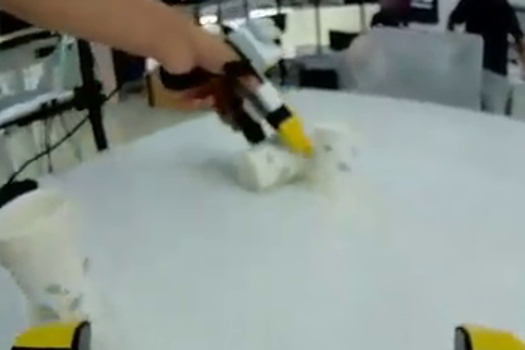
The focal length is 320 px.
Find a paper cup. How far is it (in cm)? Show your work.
Pixel: (268, 165)
Endpoints: (238, 180), (293, 153)
Apparent size = sqrt((293 - 238)^2 + (180 - 153)^2) = 61 px
Physical size: about 8.1 cm
Distance from the camera = focal length * physical size / apparent size = 320 * 8.1 / 61 = 42.5 cm
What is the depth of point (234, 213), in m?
0.36
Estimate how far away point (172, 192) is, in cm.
43.0
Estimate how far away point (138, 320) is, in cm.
21.7
